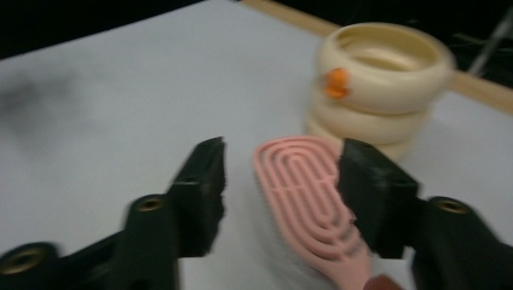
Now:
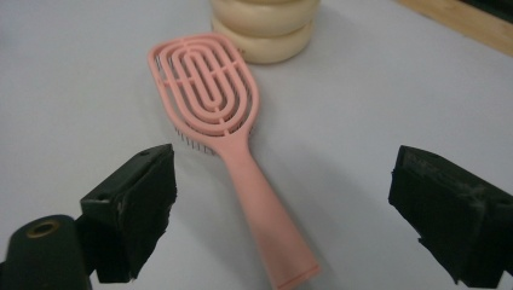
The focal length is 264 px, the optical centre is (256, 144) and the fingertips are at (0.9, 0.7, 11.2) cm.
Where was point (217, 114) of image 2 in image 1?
[330, 231]
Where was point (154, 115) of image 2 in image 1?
[250, 221]
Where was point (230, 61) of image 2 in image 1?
[338, 169]
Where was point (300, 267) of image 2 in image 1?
out of view
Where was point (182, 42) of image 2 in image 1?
[282, 144]
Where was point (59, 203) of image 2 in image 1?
out of view
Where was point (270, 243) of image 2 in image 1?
out of view
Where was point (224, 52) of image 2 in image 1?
[330, 159]
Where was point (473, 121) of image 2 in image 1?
out of view
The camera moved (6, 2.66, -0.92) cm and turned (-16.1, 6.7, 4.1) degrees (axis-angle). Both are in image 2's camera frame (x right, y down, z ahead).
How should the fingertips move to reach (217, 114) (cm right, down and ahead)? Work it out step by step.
In image 1: (330, 231)
Lens distortion: small
Without the rotation = (330, 231) rotated by (16.1, -6.7, -4.1) degrees = (298, 149)
Disparity in x = 298 − 217 = 81 px
Pixels from centre = 298 − 256 = 42 px
Depth = (focal length × move right − pixels from centre × move ahead) ÷ disparity = (264 × 6 − 42 × (-0.92)) ÷ 81 = (1584 − (-38.64)) ÷ 81 = 1622.64 ÷ 81 = 20.0 cm
Right of the camera = (x − centre x) × depth ÷ focal length = (217 − 256) × 20.0 ÷ 264 = -3.0 cm
Down from the camera = (y − centre y) × depth ÷ focal length = (114 − 144) × 20.0 ÷ 264 = -2.3 cm
From the fingertips = (right, down, depth) − fingertips = (-3.0, -2.3, 20.0) − (0.9, 0.7, 11.2) = (-3.9, -3.0, 8.8) cm
Between the fingers? no
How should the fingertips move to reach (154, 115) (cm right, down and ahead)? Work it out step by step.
In image 1: (250, 221)
Lens distortion: small
Without the rotation = (250, 221) rotated by (16.1, -6.7, -4.1) degrees = (222, 146)
Disparity in x = 222 − 154 = 68 px
Pixels from centre = 222 − 256 = -34 px
Depth = (focal length × move right − pixels from centre × move ahead) ÷ disparity = (264 × 6 − (-34) × (-0.92)) ÷ 68 = (1584 − 31.28) ÷ 68 = 1552.72 ÷ 68 = 22.8 cm
Right of the camera = (x − centre x) × depth ÷ focal length = (154 − 256) × 22.8 ÷ 264 = -8.8 cm
Down from the camera = (y − centre y) × depth ÷ focal length = (115 − 144) × 22.8 ÷ 264 = -2.5 cm
From the fingertips = (right, down, depth) − fingertips = (-8.8, -2.5, 22.8) − (0.9, 0.7, 11.2) = (-9.7, -3.2, 11.6) cm
Between the fingers? no
